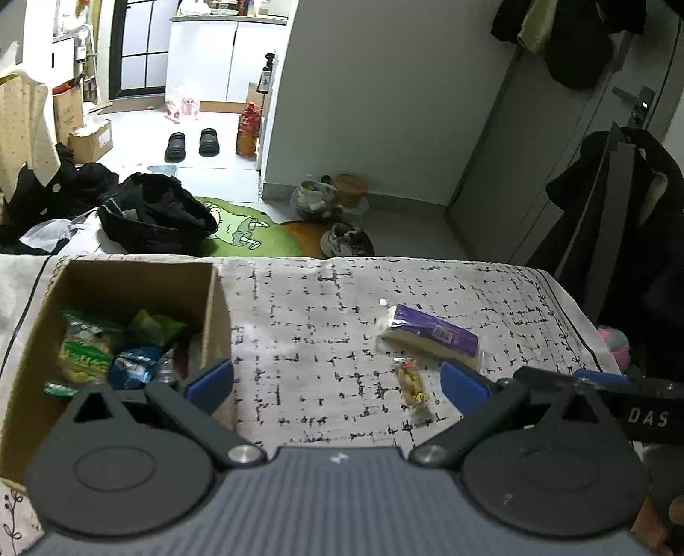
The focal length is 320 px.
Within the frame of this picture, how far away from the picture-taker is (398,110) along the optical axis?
111.7 centimetres

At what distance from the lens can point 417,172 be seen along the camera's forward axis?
4.433 ft

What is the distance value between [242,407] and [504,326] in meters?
0.331

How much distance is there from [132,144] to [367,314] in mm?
1842

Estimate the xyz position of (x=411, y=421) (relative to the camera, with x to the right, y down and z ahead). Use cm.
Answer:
(7.2, 13.2, 28.2)

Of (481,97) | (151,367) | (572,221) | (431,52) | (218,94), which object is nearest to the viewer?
(151,367)

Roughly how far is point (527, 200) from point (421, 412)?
3.510 feet

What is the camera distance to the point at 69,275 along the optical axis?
20.9 centimetres

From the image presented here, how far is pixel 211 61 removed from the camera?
5.512 feet

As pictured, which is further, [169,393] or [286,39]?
[286,39]

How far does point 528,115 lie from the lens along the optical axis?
3.147 feet

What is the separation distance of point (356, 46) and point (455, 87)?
1.462ft

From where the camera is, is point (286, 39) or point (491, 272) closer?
point (491, 272)

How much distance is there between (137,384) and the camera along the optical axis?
20.9cm

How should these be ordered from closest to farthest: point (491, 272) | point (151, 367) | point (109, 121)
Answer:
point (151, 367)
point (491, 272)
point (109, 121)

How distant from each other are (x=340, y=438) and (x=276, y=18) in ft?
7.826

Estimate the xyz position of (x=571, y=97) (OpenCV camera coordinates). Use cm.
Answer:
(81.7, -65.6, 73.5)

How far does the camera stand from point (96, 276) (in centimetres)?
21.9

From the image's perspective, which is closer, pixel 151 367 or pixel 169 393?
pixel 169 393

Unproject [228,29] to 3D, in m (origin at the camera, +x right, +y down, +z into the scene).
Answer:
(-0.740, -1.722, 1.530)

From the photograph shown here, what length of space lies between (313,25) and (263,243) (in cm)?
81.2

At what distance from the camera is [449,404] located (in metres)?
0.301

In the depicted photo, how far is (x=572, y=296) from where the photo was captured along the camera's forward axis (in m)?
0.460
